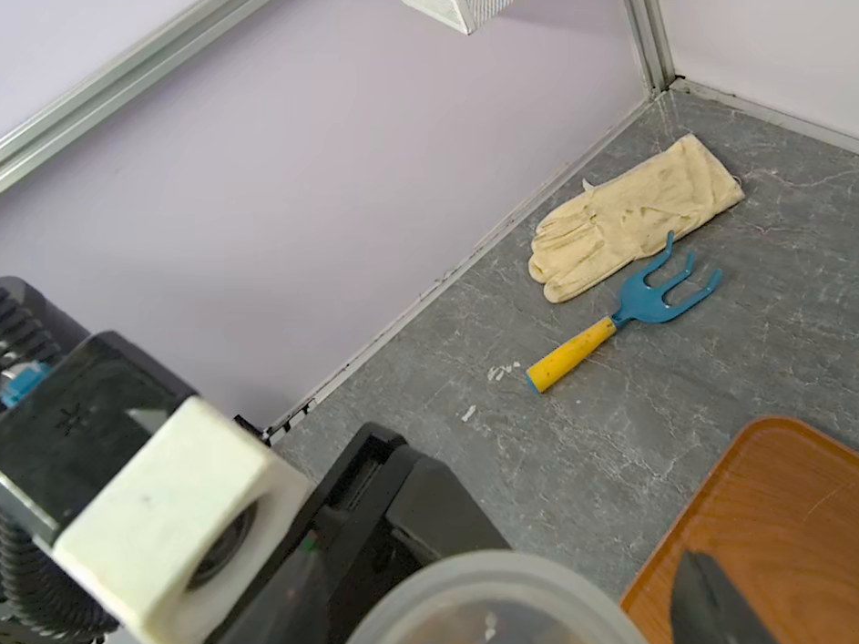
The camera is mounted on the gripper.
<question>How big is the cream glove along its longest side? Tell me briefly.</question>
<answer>Best guess, 9.7 inches.</answer>
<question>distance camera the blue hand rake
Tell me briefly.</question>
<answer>24.8 inches from the camera.</answer>
